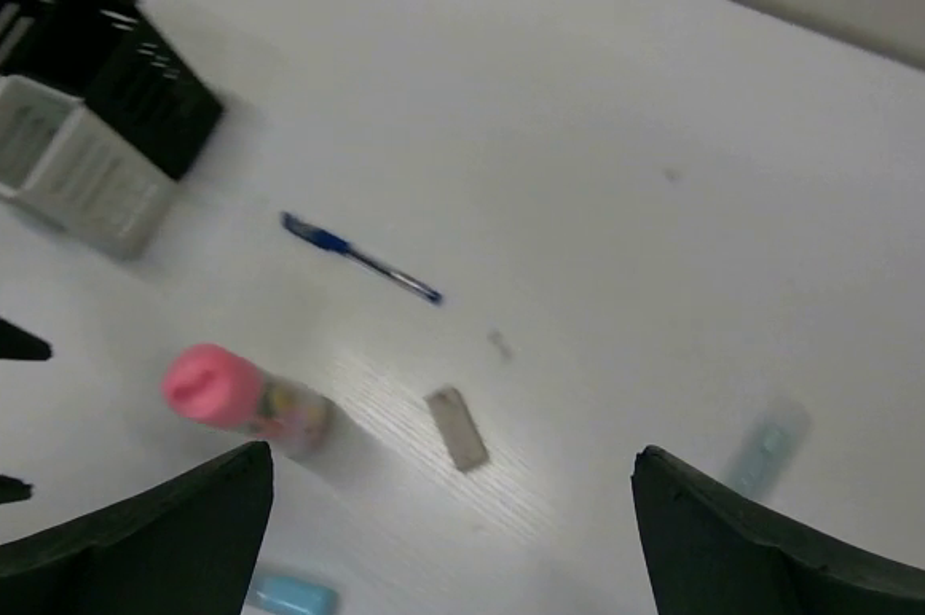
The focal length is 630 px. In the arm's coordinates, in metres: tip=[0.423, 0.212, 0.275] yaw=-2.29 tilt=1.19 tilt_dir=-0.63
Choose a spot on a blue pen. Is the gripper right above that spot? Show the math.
Blue pen: at (318, 238)
Where the gripper would land: (556, 531)
Offset right in the image ≈ -0.170 m
Offset up in the image ≈ 0.217 m
Image right, in the arm's axes = (cos(yaw), sin(yaw)) = (cos(-2.29), sin(-2.29)) = (-0.659, -0.752)
Image up, in the arm's axes = (-sin(yaw), cos(yaw)) = (0.752, -0.659)
Move = offset right × image right + offset up × image up = -0.170 × (-0.659, -0.752) + 0.217 × (0.752, -0.659) = (0.275, -0.015) m
New position = tip + move = (0.423, 0.212) + (0.275, -0.015) = (0.698, 0.197) m
Distance to move = √(0.275² + (-0.015)²) = 0.275 m
Lined up (within 0.02 m)? 0.275 ≥ 0.02, so no
